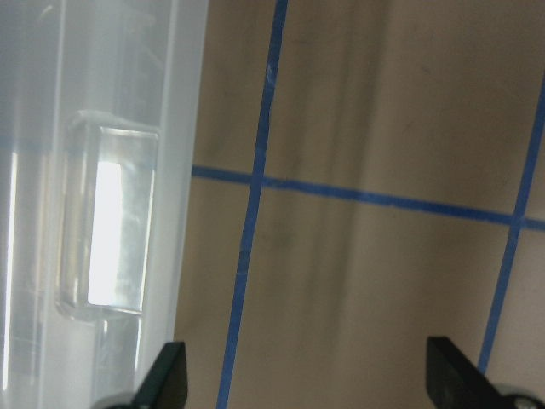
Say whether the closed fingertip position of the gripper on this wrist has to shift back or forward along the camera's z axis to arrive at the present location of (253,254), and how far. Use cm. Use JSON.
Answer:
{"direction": "forward", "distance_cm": 19.6}

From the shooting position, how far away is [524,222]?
13.96 inches

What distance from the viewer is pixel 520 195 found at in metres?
0.351

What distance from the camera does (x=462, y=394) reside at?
0.116 meters

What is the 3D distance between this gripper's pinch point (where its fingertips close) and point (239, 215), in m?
0.201

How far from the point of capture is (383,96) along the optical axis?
1.113 feet

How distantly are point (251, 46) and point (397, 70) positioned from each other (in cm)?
12.5

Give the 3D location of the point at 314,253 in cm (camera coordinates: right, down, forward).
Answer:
(3.7, 4.3, 35.7)

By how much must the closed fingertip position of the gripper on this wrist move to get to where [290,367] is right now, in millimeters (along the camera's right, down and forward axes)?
(4, 95, 212)

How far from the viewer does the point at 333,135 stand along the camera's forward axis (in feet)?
1.126

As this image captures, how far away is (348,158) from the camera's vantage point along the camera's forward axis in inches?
13.63

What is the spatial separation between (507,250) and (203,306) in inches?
11.03

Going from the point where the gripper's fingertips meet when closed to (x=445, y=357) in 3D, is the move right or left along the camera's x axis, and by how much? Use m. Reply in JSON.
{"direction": "right", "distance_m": 0.044}

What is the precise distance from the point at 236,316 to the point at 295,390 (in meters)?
0.093

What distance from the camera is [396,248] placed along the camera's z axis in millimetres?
357

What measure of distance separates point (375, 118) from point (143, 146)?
0.200m

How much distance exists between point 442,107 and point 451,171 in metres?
0.056

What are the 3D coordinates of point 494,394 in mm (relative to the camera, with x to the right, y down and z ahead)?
(61, 52, 108)

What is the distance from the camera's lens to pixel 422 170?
0.348 metres

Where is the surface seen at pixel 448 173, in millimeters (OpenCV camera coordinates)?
(154, -29, 348)

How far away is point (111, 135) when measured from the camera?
33.4 centimetres

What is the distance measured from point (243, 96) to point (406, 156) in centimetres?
15.1
